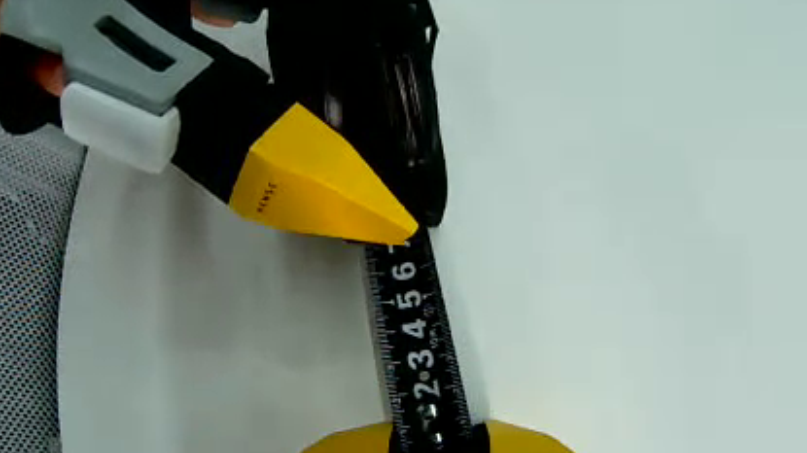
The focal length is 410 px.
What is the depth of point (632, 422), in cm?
12.2
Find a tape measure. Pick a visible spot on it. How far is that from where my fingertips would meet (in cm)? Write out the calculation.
Where the fingertips would meet: at (451, 407), depth ≈ 12.5 cm
Tape measure: at (421, 374), depth ≈ 11.0 cm
Ahead = object depth - fingertip depth = 11.0 - 12.5 = -1.5 cm
Right of the fingertips ≈ -0.9 cm
Down from the fingertips ≈ -1.8 cm
Total distance = √(ahead² + right² + down²) = √((-1.5)² + (-0.9)² + (-1.8)²) = 2.5 cm
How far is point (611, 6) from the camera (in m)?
0.203
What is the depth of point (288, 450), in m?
0.124
